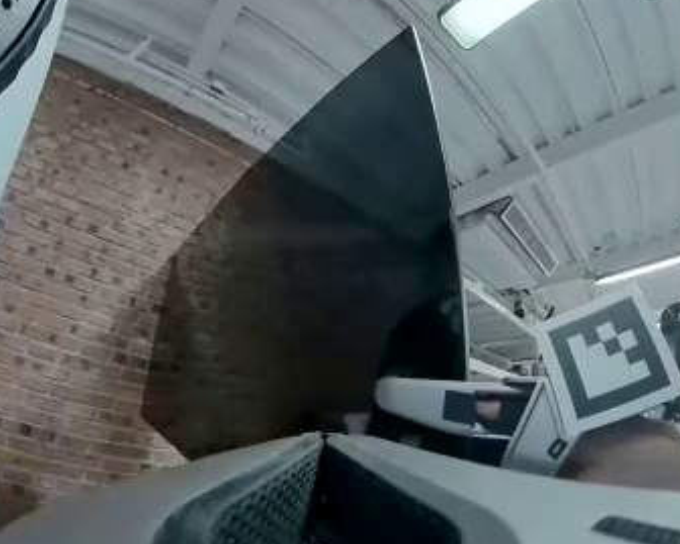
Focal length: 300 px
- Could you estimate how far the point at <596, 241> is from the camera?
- 2.62m
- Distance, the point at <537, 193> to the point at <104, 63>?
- 2.99m
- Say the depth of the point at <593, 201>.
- 2.17m
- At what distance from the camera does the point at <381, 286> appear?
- 0.31m
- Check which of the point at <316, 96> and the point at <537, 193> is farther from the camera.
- the point at <537, 193>
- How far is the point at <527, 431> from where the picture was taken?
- 0.14m
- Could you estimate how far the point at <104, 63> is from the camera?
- 1.14m
